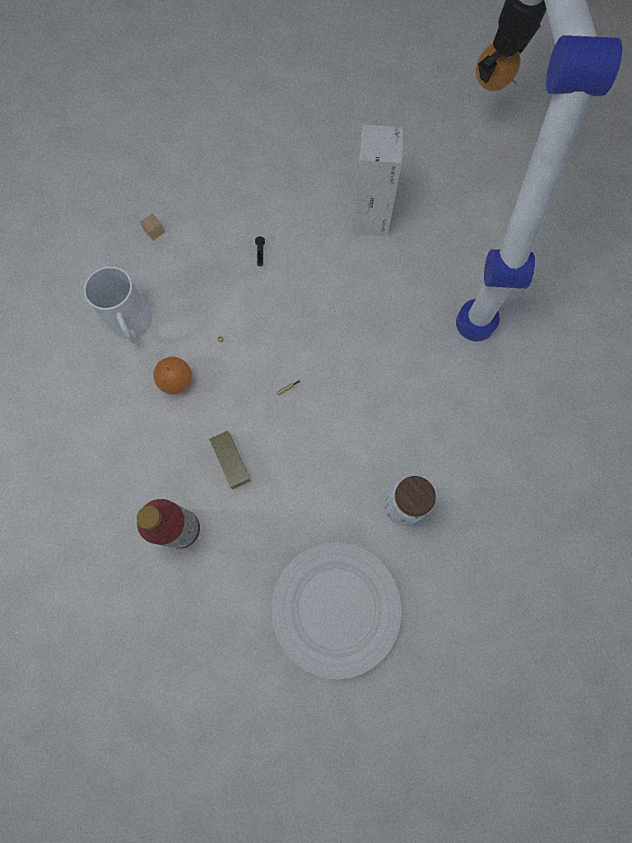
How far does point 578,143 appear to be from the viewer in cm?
112.0

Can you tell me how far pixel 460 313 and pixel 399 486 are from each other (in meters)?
0.366

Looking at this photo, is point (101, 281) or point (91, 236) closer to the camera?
point (101, 281)

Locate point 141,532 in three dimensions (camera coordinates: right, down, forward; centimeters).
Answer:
(-24.7, 15.6, 78.1)

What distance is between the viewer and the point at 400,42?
1.196 meters

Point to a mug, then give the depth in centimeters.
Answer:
[113, 292], 98.7 centimeters

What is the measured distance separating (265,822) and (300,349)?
29.08 inches

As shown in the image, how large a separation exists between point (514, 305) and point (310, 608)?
65.1cm

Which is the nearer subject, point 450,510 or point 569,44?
point 569,44

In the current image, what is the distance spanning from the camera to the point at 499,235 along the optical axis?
3.489ft

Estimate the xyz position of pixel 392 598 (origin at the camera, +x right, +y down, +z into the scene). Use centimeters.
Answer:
(12.0, 27.9, 86.9)

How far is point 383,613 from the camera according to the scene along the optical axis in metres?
0.867

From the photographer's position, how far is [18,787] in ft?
2.671

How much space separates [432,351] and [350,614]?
475mm

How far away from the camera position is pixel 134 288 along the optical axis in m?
0.925

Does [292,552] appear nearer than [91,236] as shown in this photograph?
Yes

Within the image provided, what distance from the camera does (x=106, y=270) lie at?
0.926 meters

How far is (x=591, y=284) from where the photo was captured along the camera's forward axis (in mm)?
1033

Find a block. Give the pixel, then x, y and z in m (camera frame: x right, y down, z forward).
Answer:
[230,459], at (-0.143, 0.064, 0.921)
